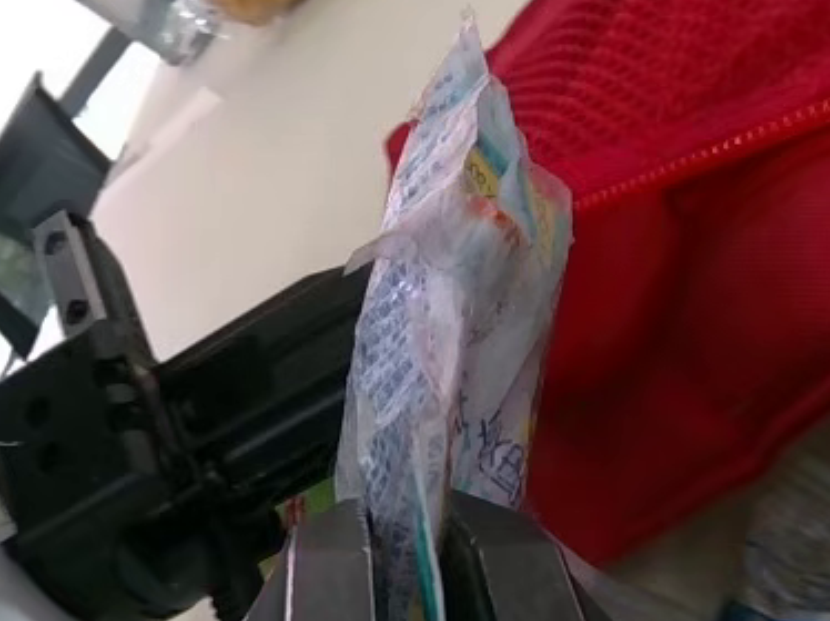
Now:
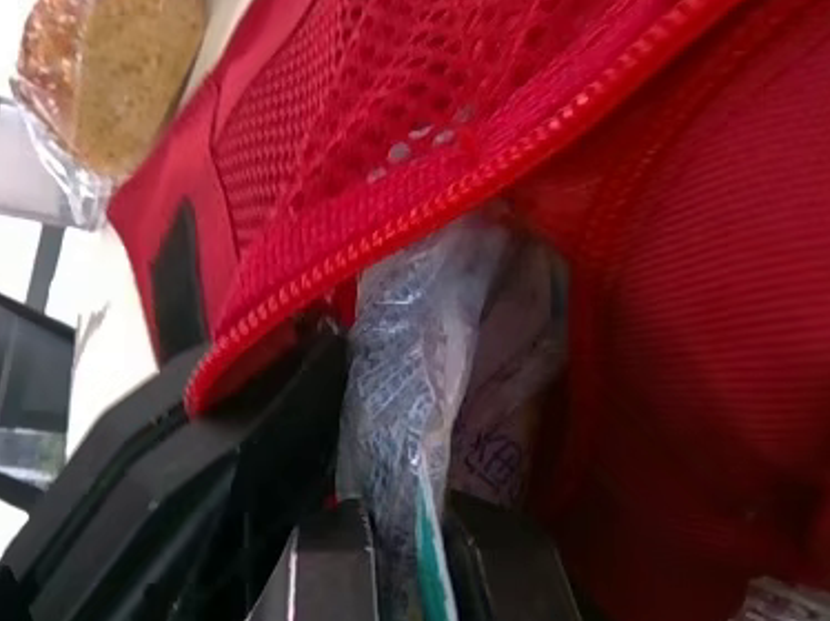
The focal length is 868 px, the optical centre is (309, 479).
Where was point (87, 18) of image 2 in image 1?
out of view
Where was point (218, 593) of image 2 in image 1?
hidden
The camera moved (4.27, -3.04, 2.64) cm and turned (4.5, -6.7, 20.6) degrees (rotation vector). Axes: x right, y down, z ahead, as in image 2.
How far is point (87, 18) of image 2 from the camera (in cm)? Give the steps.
In image 1: out of view, so can't triangulate
Estimated depth ≈ 39.5 cm
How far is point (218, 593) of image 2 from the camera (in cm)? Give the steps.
In image 1: hidden, so can't triangulate
Estimated depth ≈ 10.2 cm
